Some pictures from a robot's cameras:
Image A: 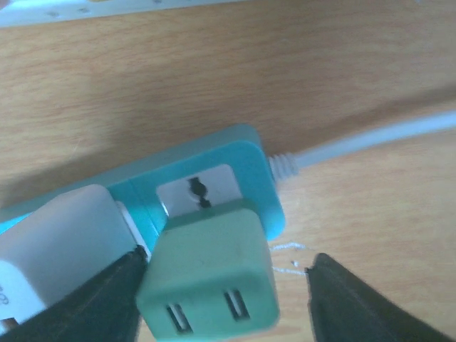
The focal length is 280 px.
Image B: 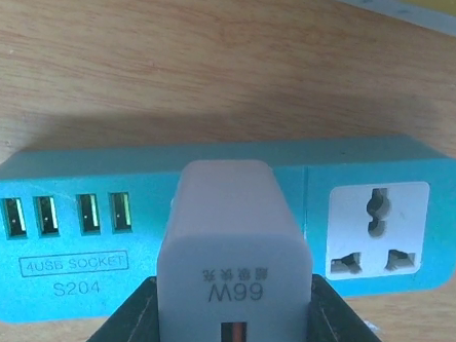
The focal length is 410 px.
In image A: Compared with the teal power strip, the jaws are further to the right in the image.
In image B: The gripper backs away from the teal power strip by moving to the right.
